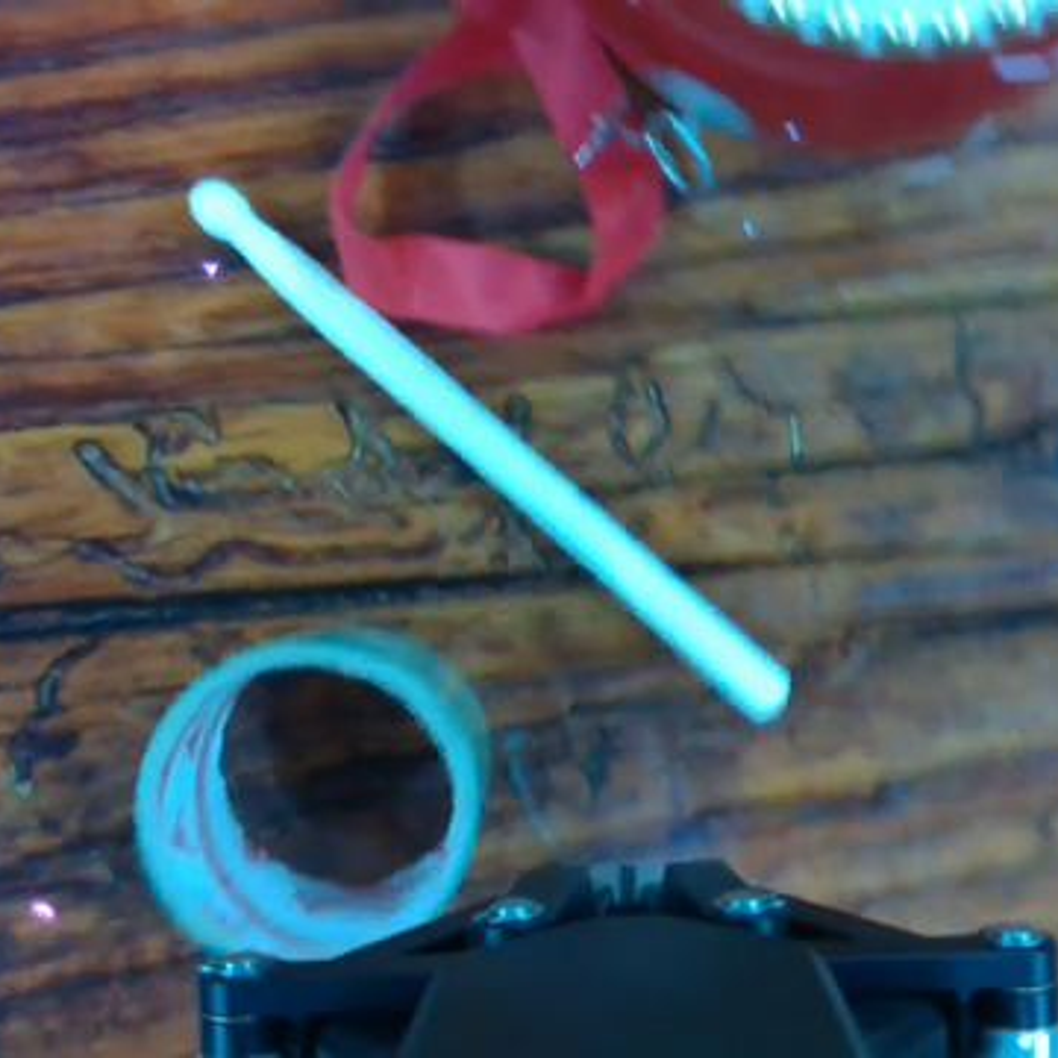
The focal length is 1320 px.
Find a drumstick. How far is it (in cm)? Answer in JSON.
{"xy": [739, 671], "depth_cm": 40.2}
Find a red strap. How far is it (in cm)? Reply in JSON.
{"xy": [439, 280], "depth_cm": 39.2}
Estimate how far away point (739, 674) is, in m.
0.40
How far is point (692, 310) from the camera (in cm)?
40.8
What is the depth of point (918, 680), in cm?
41.4
